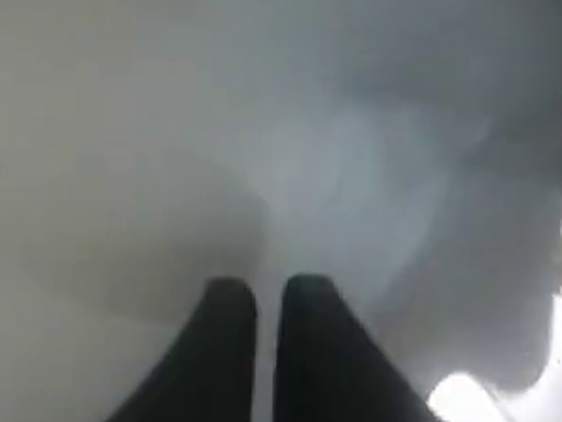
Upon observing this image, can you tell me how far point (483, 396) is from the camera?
0.812 m

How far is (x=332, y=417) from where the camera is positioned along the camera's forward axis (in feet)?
0.277

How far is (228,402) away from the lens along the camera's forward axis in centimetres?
8.8

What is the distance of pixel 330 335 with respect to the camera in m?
0.100
